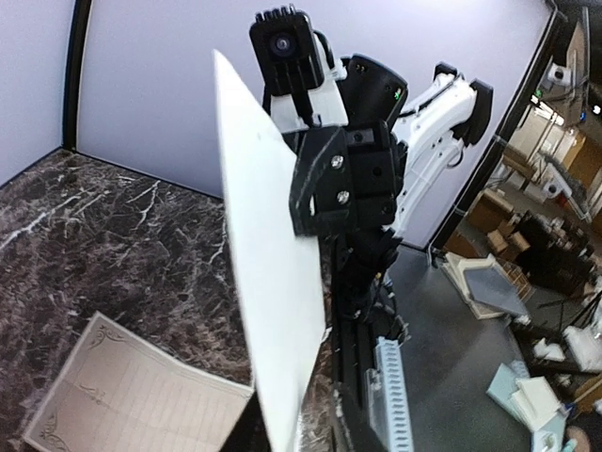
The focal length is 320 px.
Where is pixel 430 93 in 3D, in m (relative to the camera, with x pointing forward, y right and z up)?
(0.381, 0.184, 0.179)

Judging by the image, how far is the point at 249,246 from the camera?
8.0 centimetres

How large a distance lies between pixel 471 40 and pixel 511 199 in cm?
382.6

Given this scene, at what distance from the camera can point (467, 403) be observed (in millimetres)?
447

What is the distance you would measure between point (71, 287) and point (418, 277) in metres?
0.69

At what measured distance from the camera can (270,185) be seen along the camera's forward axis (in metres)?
0.11

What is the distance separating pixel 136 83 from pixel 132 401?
653mm

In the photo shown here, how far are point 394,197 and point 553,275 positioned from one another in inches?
146.71

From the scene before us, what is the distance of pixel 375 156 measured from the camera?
0.20 m

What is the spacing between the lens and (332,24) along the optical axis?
546 mm

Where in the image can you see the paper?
(268,273)

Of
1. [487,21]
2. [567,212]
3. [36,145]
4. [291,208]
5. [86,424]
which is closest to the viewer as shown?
[291,208]

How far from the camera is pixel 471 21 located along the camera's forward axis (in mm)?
497

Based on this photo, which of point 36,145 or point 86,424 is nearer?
point 86,424

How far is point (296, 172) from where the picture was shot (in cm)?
14.7

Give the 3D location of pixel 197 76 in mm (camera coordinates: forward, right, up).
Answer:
(624, -207, 324)

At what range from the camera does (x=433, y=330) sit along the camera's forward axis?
0.58 m

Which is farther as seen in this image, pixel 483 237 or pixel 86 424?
pixel 483 237
